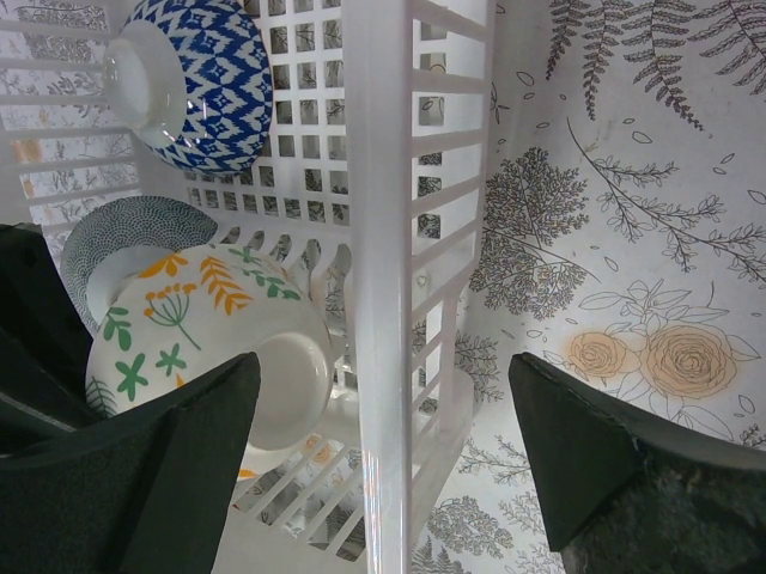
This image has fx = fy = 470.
**Question:** Give the along-axis distance from the fingertip plane to the blue-white bowl at pixel [187, 78]. I need it in inches.
**Answer:** 7.0

**Question:** Is the flowered bowl at pixel [193, 299] beyond where the jaws end up after a 2.7 inches advance along their pointing direction?
**Answer:** no

**Question:** Compared with the jaws, is the blue-white bowl at pixel [187, 78] on the left or the right?
**Answer:** left

**Question:** How far left or right of the fingertips is the flowered bowl at pixel [193, 299]? I need it in inches. Use signs: + is right.
**Answer:** -3.2

